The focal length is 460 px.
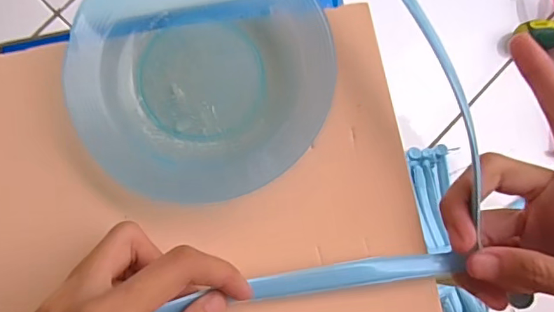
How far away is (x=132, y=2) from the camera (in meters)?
0.23

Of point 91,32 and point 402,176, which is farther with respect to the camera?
point 402,176

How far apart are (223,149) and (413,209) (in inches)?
3.92

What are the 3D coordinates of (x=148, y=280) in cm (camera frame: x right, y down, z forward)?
(-5.0, 4.8, 17.1)

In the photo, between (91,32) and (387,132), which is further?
(387,132)

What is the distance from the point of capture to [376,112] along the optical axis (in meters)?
0.25

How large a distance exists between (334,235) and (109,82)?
0.14 meters

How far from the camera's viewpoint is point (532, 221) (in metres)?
0.24

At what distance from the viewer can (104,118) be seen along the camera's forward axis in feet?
0.71

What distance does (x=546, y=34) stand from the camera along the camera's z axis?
50.0cm

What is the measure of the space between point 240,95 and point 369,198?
8.4cm

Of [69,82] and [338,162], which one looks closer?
[69,82]

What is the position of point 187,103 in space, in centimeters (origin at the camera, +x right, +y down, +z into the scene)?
(-4.8, -2.8, 23.7)

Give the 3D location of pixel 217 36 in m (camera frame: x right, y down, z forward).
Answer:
(-0.033, -0.065, 0.244)

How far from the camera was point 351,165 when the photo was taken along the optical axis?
0.24 m

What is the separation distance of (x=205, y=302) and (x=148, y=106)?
0.10m

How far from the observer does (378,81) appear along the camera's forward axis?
0.816ft

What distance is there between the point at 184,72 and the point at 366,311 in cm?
15.2

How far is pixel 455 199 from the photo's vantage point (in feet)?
0.75

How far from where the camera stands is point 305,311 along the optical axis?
9.13 inches

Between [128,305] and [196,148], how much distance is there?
90 mm
